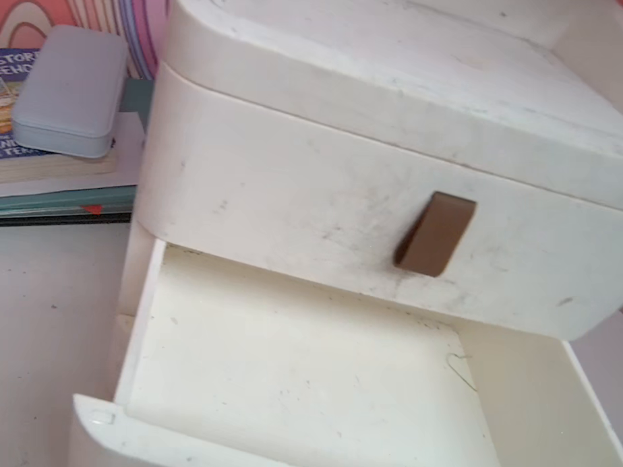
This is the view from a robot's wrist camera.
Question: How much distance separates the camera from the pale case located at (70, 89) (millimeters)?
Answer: 402 mm

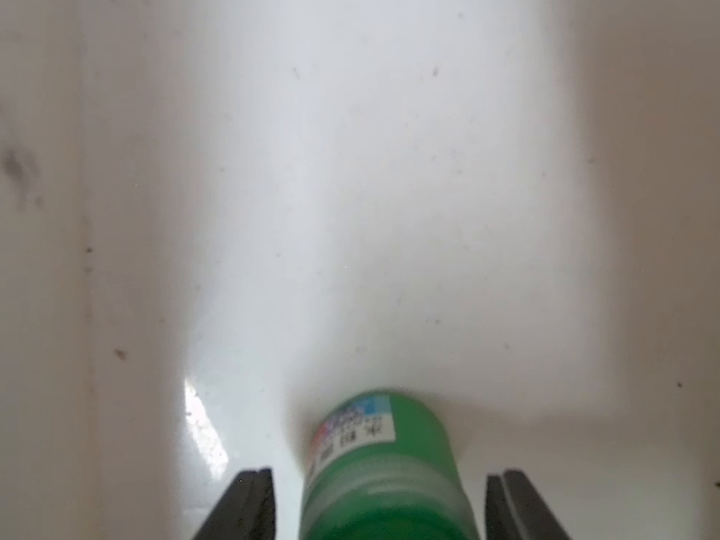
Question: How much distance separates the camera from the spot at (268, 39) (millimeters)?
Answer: 101 mm

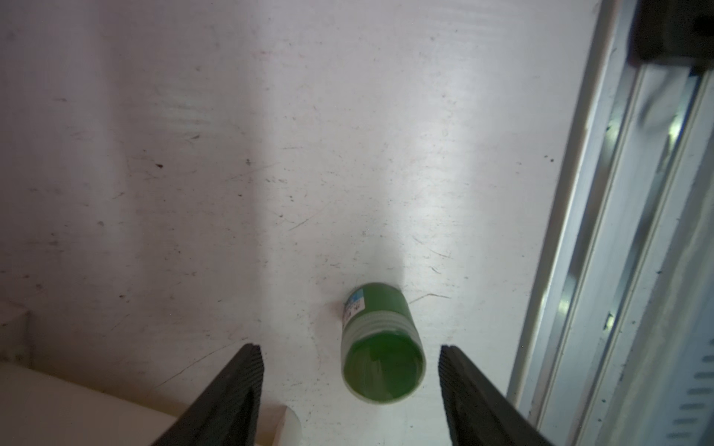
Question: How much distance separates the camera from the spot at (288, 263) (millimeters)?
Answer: 116 mm

